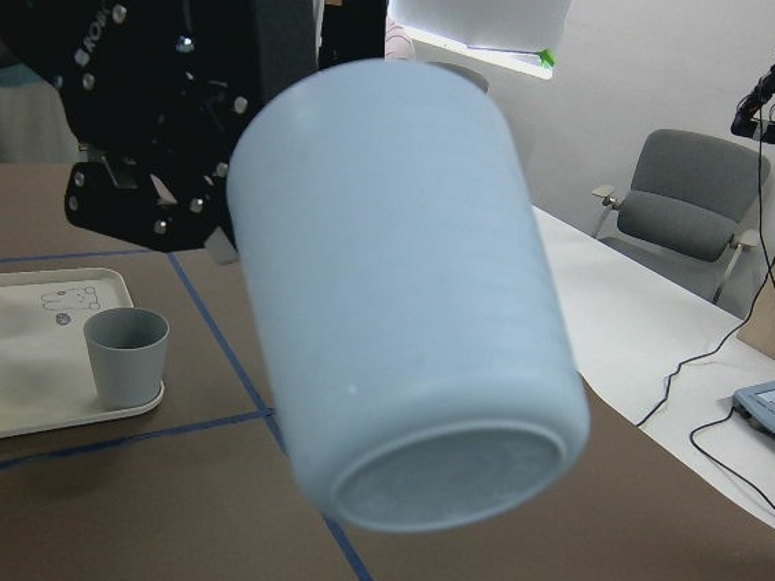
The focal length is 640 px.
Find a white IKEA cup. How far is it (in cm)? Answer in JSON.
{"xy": [428, 388], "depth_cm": 12.1}
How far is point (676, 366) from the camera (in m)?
1.10
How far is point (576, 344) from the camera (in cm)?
111.3
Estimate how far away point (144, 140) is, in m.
0.23
